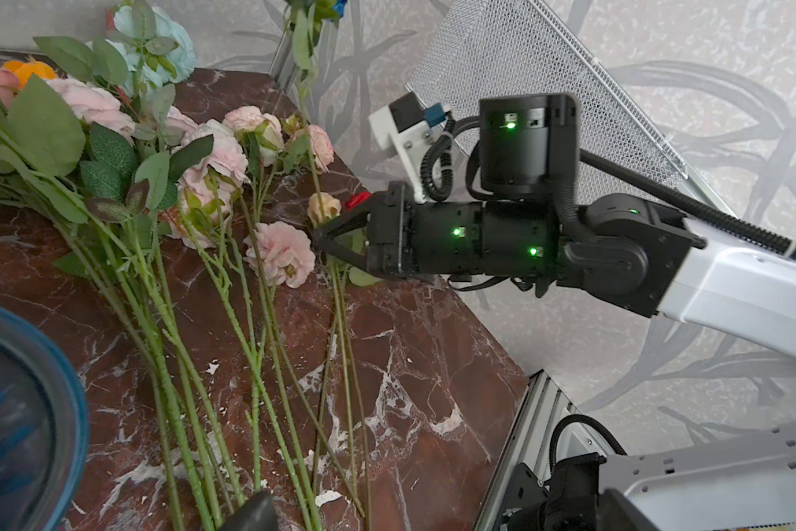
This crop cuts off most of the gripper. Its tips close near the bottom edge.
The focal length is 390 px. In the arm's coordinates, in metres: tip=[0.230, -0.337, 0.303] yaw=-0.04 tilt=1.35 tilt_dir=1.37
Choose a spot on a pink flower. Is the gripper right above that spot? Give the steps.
Pink flower: at (286, 254)
Going straight down, the gripper lands: below the picture
Offset right in the picture ≈ -0.033 m
Offset up in the picture ≈ 0.323 m
Picture right, in the arm's axes = (cos(yaw), sin(yaw)) = (cos(-0.04), sin(-0.04)) = (0.999, -0.040)
Picture up, in the arm's axes = (-sin(yaw), cos(yaw)) = (0.040, 0.999)
Move = offset right × picture right + offset up × picture up = -0.033 × (0.999, -0.040) + 0.323 × (0.040, 0.999) = (-0.020, 0.324) m
New position = tip + move = (0.230, -0.337) + (-0.020, 0.324) = (0.210, -0.013) m
Length of the move = √((-0.020)² + 0.324²) = 0.325 m
Lined up (within 0.02 m)? 0.325 ≥ 0.02, so no
